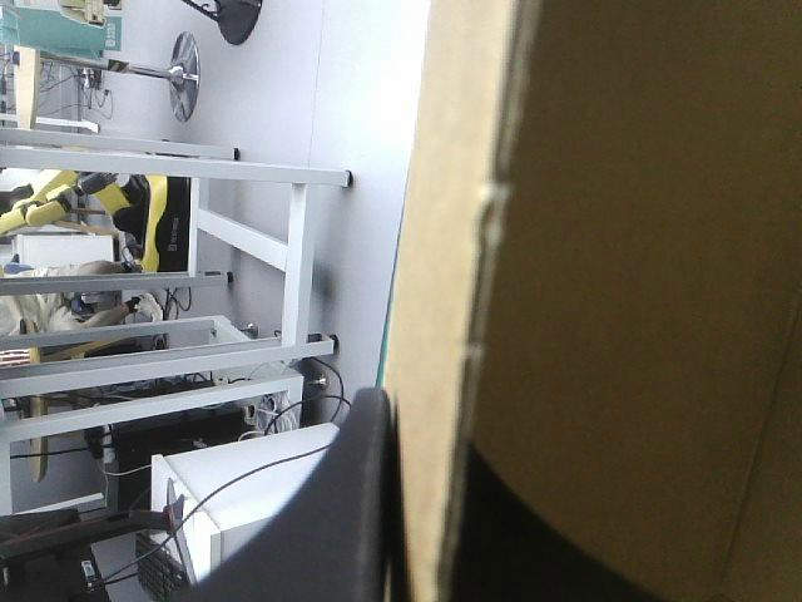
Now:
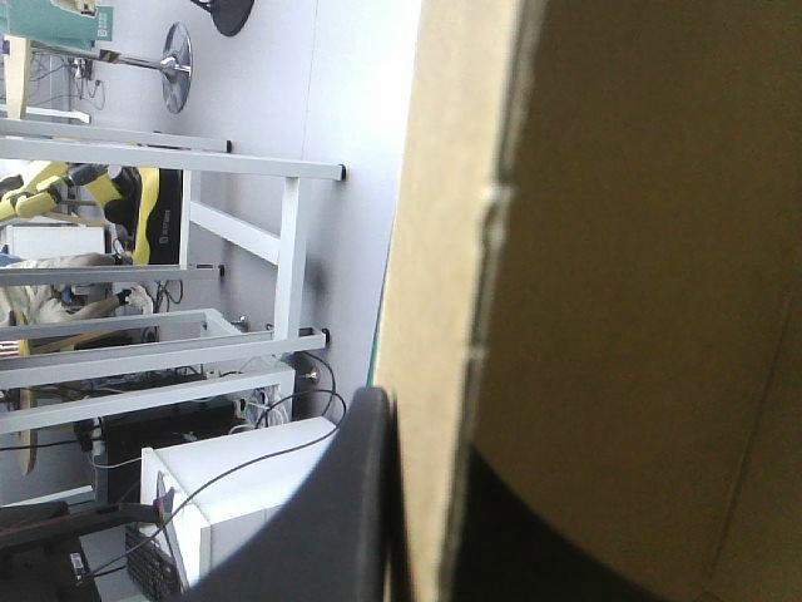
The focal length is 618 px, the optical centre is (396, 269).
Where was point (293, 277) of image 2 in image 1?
[301, 283]
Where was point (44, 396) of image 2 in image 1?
[55, 404]
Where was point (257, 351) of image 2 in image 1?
[266, 358]
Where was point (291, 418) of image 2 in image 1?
[300, 424]
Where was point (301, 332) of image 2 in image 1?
[309, 339]
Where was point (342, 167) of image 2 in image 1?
[349, 173]
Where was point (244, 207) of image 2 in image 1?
[253, 214]
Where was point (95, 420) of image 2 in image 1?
[106, 427]
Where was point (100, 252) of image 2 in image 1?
[110, 260]
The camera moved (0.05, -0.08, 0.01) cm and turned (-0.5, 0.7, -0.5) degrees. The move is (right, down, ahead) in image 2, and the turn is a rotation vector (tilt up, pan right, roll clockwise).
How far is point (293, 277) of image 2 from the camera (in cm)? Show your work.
Match in image 1: (301, 283)
Lens distortion: small
Without the rotation = (301, 283) rotated by (0.5, -0.7, 0.5) degrees = (293, 277)
Disparity in x = 293 - 293 = 0 px, too small to triangulate
Depth ≈ 176.4 cm
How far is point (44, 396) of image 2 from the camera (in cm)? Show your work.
Match in image 1: (55, 404)
Lens distortion: small
Without the rotation = (55, 404) rotated by (0.5, -0.7, 0.5) degrees = (45, 396)
Disparity in x = 45 - 44 = 1 px, too small to triangulate
Depth ≈ 210.7 cm
